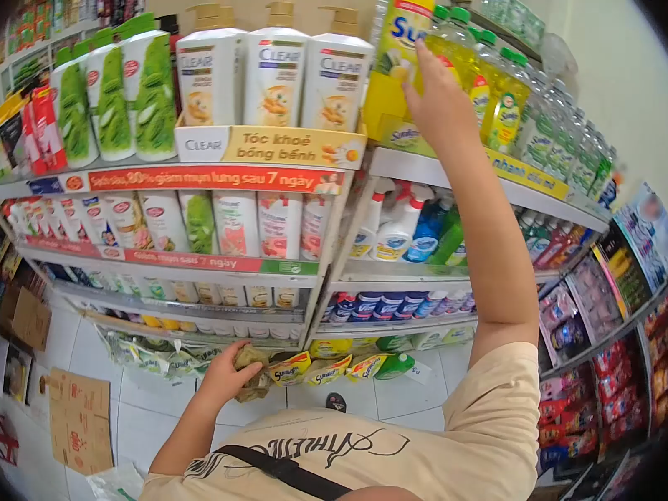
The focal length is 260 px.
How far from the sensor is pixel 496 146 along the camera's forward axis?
0.414 m

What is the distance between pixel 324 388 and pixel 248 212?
1201 mm

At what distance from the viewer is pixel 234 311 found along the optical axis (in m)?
0.805

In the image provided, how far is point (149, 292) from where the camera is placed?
0.699 meters

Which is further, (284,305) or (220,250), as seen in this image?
(284,305)

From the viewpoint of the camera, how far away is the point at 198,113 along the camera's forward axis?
0.279 metres

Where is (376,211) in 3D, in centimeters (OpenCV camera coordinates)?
(10.0, -9.1, 59.7)

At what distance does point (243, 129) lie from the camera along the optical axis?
1.001ft

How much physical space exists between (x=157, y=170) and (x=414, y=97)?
15.46 inches

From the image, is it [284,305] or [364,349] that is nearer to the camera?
[284,305]

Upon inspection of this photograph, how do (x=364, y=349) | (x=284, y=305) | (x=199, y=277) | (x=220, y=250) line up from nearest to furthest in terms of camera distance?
(x=220, y=250) < (x=199, y=277) < (x=284, y=305) < (x=364, y=349)

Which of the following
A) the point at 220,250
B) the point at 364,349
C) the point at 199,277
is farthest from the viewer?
the point at 364,349

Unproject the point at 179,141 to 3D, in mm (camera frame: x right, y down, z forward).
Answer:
(-226, -159, 303)

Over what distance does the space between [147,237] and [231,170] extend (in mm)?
352

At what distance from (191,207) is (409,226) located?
51.8 cm

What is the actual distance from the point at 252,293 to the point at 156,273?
0.320 metres

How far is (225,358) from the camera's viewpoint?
0.372 m

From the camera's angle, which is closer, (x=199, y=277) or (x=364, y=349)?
(x=199, y=277)

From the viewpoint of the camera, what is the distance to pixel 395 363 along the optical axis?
4.214 feet

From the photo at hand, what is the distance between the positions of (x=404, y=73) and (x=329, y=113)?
12.7cm

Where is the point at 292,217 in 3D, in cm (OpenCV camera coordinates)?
(-8.4, -6.6, 51.6)

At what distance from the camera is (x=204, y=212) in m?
0.459

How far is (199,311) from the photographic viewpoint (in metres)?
0.777
